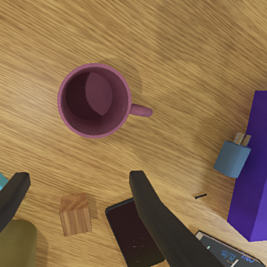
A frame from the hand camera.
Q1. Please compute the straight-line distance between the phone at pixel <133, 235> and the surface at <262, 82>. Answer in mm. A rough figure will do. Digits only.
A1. 311

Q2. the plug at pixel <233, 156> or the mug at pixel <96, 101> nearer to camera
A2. mug

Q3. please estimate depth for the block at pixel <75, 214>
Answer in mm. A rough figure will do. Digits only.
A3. 244

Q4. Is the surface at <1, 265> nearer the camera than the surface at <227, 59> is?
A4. Yes.

